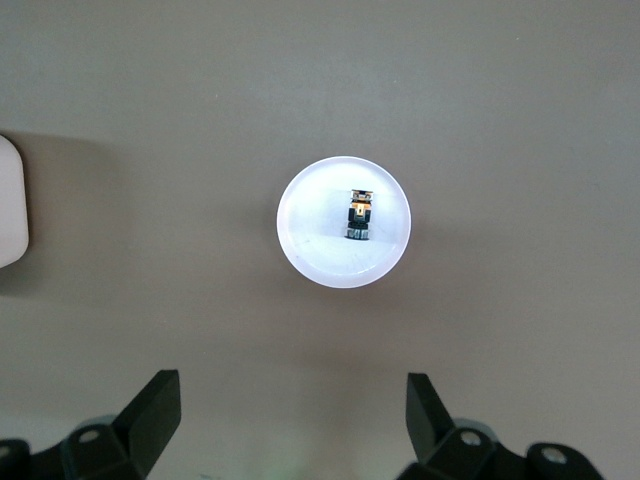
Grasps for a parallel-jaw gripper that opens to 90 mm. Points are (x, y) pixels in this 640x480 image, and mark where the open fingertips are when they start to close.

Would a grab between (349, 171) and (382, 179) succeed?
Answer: No

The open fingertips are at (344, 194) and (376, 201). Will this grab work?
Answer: Yes

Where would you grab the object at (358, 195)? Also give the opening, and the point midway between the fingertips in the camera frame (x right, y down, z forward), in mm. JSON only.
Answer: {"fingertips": [[341, 211], [376, 214]], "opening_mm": 48, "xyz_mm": [51, -40, 538]}

